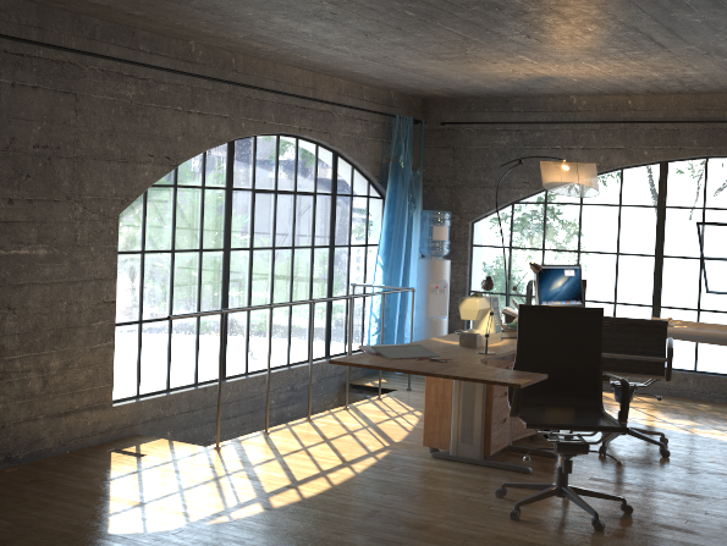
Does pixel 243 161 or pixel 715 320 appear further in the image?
pixel 243 161

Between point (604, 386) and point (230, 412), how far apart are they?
3.55m

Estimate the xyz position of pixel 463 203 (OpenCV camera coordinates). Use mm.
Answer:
(917, -645, 10047)

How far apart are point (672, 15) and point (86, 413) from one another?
3.90 meters

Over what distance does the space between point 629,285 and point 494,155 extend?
1418cm

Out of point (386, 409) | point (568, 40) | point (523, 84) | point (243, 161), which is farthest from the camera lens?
point (243, 161)

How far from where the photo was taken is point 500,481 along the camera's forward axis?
6066 mm

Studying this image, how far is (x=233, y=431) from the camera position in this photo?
7.69 metres

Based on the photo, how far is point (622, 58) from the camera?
7.14 metres

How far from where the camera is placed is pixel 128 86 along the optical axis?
21.0ft

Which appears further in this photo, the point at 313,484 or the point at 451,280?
the point at 451,280

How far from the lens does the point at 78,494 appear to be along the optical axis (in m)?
5.31

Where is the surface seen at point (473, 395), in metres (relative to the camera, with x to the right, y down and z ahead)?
(0.64, 0.71, 6.42)

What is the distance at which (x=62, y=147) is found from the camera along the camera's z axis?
5.92 metres

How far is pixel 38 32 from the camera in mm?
5691

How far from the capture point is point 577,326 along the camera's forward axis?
5712mm

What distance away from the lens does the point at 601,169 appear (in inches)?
372

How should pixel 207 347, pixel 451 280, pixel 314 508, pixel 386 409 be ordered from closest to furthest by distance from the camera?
pixel 314 508, pixel 386 409, pixel 451 280, pixel 207 347

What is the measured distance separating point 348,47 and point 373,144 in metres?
2.40

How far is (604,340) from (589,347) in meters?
1.32

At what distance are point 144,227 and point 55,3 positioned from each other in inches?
63.3

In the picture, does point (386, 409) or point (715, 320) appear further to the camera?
point (715, 320)

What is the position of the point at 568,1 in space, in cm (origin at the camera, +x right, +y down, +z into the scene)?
(99, -131, 529)
